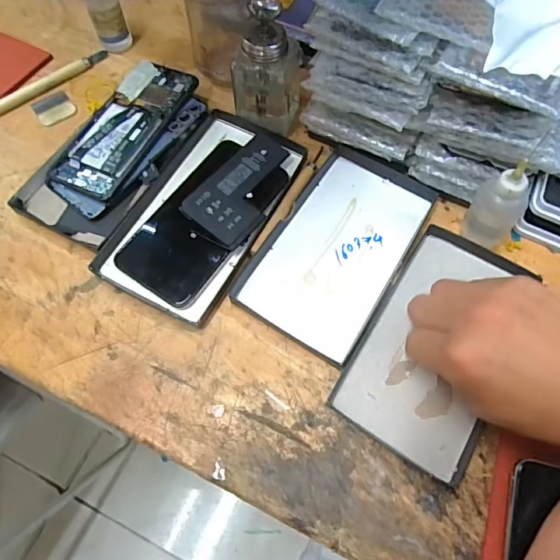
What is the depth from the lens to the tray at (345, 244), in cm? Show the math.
Edge pixels: (382, 163), (284, 334)
Physical size across the view ≈ 16.6 cm
Size in pixels = √((382 − 284)² + (334 − 163)²) = 197 px
Focal length ≈ 450 px
Depth = focal length × physical size ÷ size in pixels = 450 × 16.6 ÷ 197 = 37.9 cm
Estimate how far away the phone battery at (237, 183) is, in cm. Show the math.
Edge pixels: (199, 233), (284, 148)
Physical size across the view ≈ 10.7 cm
Size in pixels = √((284 − 199)² + (233 − 148)²) = 120 px
Depth = focal length × physical size ÷ size in pixels = 450 × 10.7 ÷ 120 = 40.1 cm
